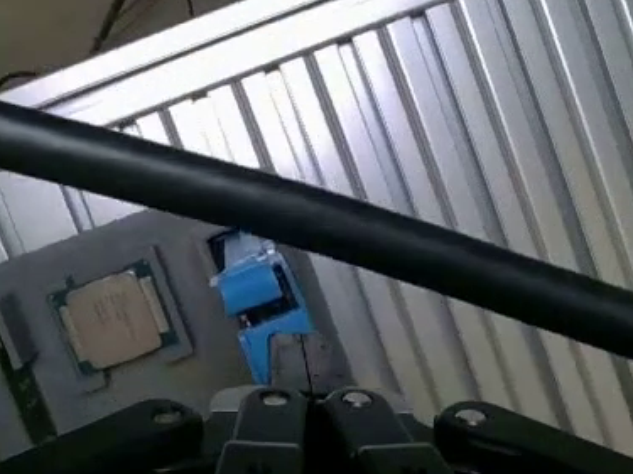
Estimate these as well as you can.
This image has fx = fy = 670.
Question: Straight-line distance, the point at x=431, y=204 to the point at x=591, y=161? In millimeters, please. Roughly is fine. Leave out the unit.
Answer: 89

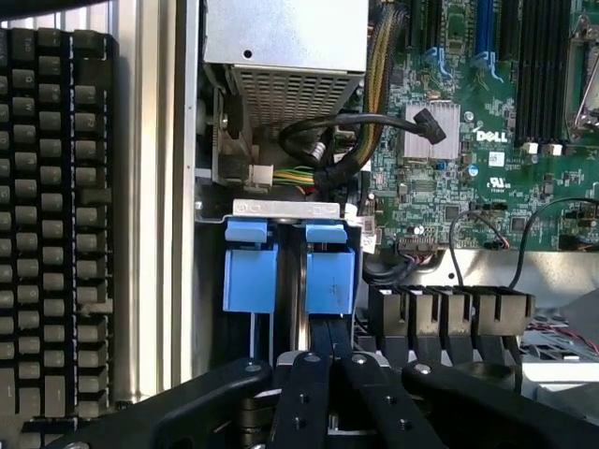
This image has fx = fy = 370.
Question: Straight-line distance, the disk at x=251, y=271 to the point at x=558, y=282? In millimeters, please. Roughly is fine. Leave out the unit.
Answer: 305

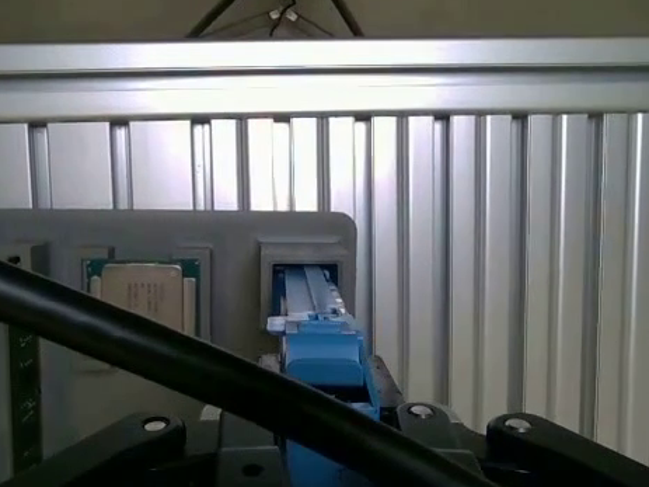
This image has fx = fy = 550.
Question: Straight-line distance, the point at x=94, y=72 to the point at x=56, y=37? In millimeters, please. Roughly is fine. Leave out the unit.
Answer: 910

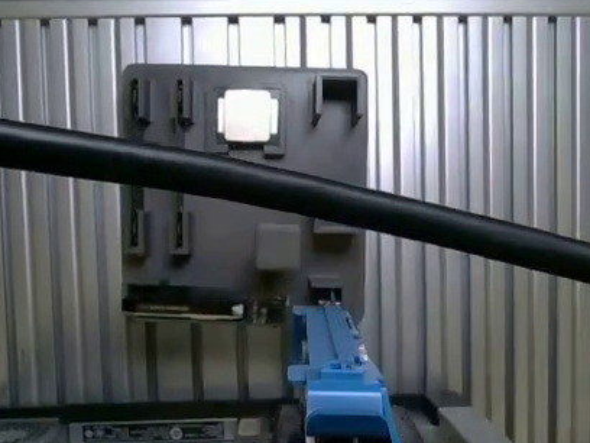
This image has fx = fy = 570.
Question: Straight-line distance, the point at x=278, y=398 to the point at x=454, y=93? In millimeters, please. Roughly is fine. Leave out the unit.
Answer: 308

